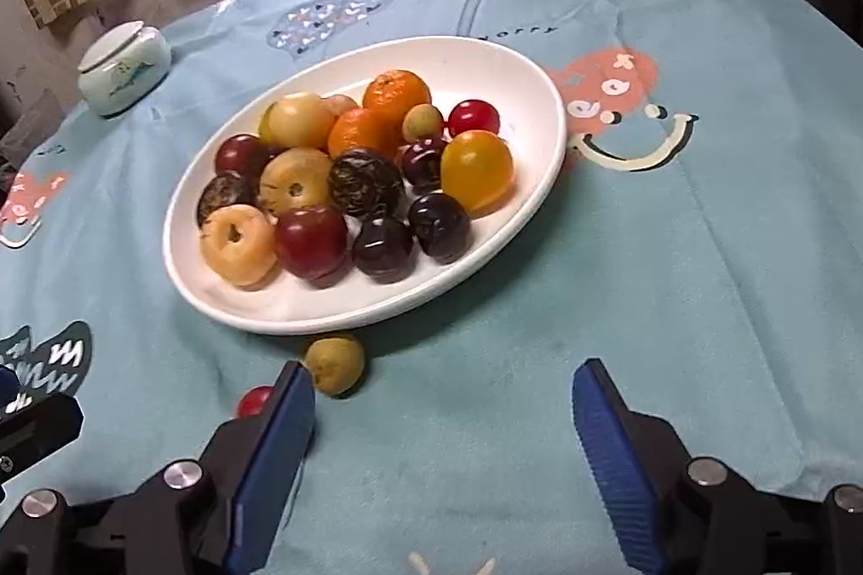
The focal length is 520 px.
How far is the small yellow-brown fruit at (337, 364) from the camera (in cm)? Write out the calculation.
True size ~ 2.8 cm
Edges: (324, 335), (350, 391)
Apparent size = sqrt((350 - 324)**2 + (391 - 335)**2) = 62 px
Distance = focal length * true size / apparent size = 520 * 2.8 / 62 = 23.5 cm
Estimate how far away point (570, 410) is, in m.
0.199
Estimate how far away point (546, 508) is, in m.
0.174
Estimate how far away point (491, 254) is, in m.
0.224
